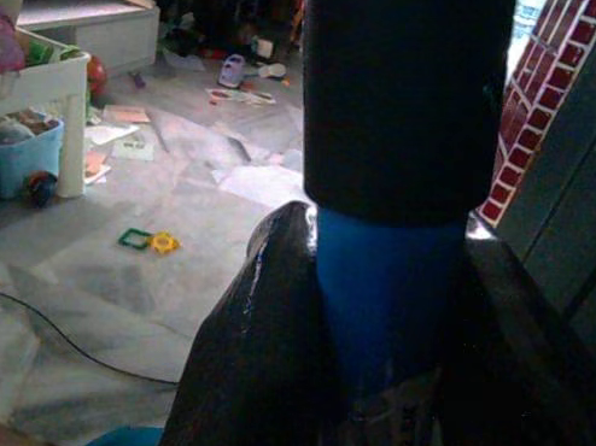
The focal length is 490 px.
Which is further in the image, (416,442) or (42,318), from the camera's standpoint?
(42,318)

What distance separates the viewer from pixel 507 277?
67mm

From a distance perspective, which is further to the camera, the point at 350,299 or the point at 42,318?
the point at 42,318

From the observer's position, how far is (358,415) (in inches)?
2.85

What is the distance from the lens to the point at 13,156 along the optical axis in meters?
1.199

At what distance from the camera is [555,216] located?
39.7 cm

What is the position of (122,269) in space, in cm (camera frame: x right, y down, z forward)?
(-39.8, 10.5, 115.1)

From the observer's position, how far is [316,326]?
0.206 feet

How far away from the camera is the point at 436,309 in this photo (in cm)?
6.5

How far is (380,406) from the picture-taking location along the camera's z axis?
0.072 metres

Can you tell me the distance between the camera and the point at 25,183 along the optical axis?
4.137ft

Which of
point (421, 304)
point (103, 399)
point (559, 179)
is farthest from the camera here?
point (103, 399)

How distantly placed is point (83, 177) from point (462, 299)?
139.3 cm

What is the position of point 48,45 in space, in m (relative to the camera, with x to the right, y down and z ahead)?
(-0.553, -0.397, 1.114)

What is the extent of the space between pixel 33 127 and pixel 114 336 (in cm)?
62.7

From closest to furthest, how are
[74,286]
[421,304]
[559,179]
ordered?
[421,304]
[559,179]
[74,286]

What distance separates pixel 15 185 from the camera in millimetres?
1239

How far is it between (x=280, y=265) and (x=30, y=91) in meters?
1.163

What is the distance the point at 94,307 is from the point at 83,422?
0.254 meters

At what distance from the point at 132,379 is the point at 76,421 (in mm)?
109

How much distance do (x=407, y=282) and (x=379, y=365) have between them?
0.048 feet

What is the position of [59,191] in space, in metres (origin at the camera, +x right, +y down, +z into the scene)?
(-0.611, -0.083, 1.301)

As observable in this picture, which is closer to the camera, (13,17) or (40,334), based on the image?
(40,334)
